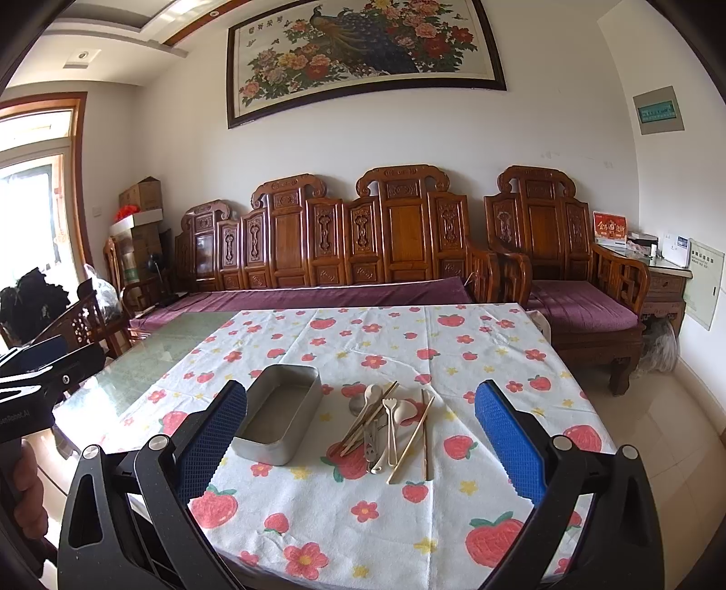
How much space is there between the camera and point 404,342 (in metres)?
0.70

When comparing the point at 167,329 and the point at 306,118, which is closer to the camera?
the point at 167,329

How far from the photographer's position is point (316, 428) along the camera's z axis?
449 millimetres

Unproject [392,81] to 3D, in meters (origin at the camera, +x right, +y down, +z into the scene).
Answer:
(0.184, -1.313, 1.235)

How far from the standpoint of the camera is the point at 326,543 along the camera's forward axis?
0.813 ft

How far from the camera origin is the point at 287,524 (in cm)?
27.3

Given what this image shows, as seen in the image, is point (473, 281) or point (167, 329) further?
point (473, 281)

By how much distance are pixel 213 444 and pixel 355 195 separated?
1628 millimetres

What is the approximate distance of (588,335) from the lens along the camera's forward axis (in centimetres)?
81.3

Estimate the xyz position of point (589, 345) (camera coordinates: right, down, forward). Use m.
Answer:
(0.899, 0.154, 0.821)

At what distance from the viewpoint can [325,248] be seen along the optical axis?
5.222 ft

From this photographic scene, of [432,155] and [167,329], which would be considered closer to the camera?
[167,329]

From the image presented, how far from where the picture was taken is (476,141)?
1293 millimetres

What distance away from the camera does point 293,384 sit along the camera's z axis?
1.837ft

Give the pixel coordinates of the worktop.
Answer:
(386, 522)

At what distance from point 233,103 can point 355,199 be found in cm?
117.4

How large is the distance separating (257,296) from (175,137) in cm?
158.8

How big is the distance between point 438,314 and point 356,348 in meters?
0.29
